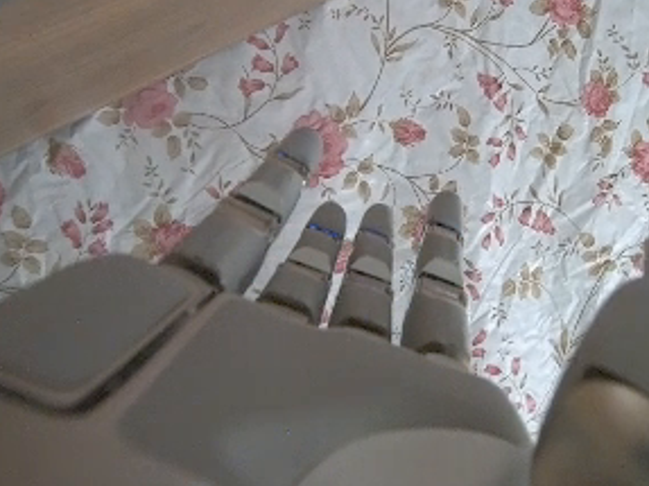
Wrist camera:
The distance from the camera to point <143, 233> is 63.6 centimeters.
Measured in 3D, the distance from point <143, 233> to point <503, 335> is 46.6 centimeters.
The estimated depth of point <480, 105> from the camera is 63.3 centimeters.
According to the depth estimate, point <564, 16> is 62.7 centimeters from the camera.
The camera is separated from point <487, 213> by 64.3 centimeters.
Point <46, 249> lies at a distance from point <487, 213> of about 52.5 centimeters.
